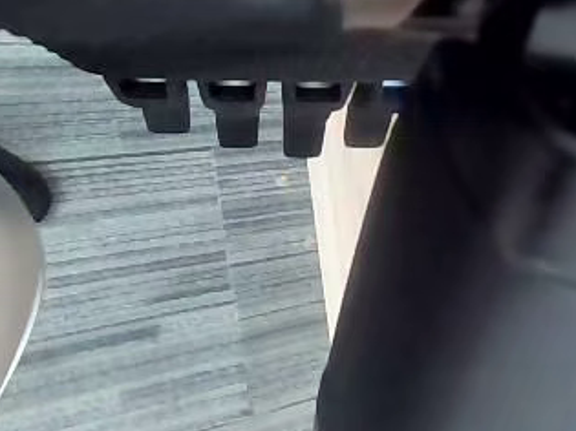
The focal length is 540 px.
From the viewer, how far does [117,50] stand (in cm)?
6.7

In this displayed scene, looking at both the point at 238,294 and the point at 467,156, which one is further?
the point at 238,294

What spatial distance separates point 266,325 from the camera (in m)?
0.662

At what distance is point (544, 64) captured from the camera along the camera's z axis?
45 mm

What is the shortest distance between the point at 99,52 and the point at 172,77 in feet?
0.069

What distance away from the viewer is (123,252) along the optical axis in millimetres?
593

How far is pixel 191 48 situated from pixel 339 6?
2.2 centimetres

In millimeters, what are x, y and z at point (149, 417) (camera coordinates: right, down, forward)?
(-154, 224, 605)

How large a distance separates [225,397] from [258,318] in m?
0.098

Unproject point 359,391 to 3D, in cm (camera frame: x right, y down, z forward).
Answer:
(0.8, 1.9, 5.9)

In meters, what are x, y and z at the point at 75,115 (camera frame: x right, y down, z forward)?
(-0.224, -0.105, 0.570)

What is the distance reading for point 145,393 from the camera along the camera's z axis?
1.979 feet

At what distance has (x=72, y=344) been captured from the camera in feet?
1.878

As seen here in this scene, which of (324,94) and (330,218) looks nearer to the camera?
(324,94)

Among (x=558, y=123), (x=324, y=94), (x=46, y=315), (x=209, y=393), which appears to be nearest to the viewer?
(x=558, y=123)

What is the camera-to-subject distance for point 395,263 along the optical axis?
0.054 m

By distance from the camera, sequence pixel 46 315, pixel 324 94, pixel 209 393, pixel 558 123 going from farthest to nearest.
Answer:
1. pixel 209 393
2. pixel 46 315
3. pixel 324 94
4. pixel 558 123

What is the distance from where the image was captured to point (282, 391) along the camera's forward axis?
2.200ft

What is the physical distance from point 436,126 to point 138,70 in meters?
0.051

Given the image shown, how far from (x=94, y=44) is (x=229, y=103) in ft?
0.200

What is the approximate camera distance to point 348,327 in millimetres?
62

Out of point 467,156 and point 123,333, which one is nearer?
point 467,156
